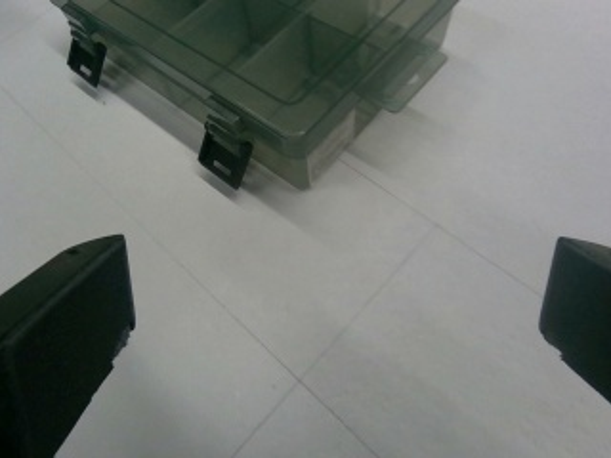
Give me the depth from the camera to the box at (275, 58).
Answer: About 204mm.
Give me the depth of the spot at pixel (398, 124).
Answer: About 221mm.
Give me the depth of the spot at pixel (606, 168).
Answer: About 201mm.
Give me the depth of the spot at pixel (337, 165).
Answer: About 213mm.
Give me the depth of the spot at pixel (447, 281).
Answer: About 183mm.
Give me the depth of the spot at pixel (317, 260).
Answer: About 192mm.
